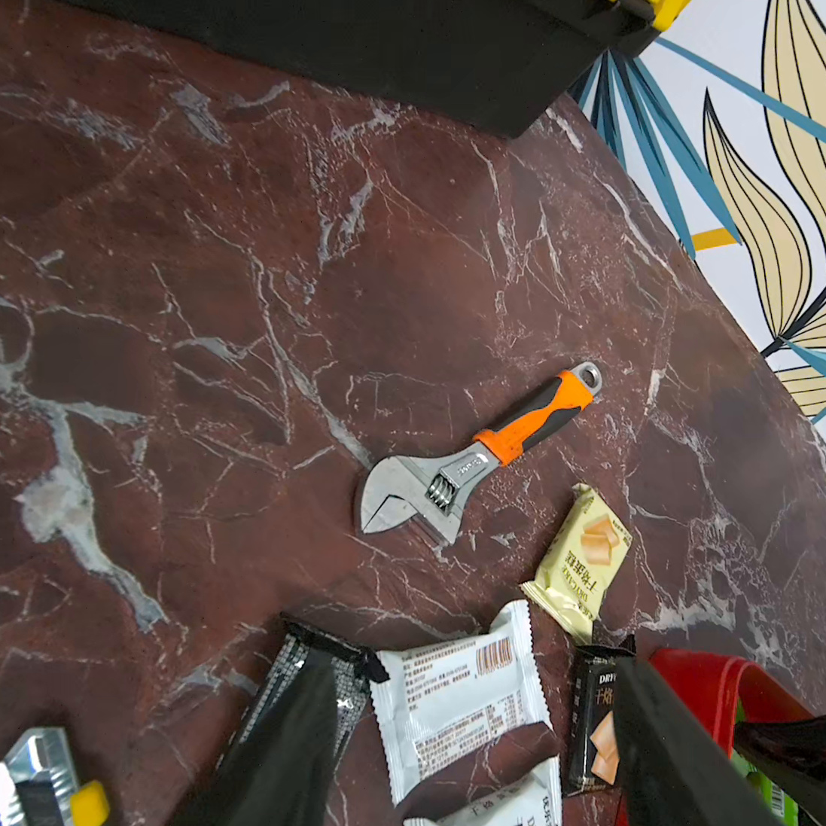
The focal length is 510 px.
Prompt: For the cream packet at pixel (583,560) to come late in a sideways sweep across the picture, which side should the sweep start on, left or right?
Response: Left

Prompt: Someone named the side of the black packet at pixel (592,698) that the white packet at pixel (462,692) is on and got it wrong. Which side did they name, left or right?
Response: Right

